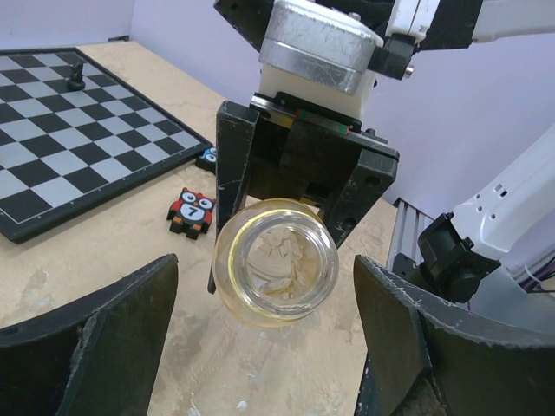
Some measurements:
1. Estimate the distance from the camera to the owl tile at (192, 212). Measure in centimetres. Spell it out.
Forty-three centimetres.
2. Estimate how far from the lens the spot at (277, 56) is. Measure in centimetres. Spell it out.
Thirteen centimetres.
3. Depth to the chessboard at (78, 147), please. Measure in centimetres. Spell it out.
Forty-two centimetres.
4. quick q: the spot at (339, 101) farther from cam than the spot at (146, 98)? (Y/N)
N.
